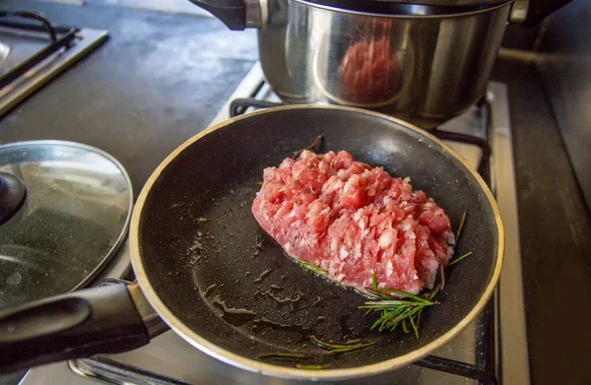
From the rosemary needle at (340,347), how far is the minced meat patty at (355,222) (cm)? 9.0cm
Range to the minced meat patty at (355,222) (cm)? 41.5cm
Give the depth of the rosemary needle at (340,347) relative to the camera. (in cm) 36.8cm
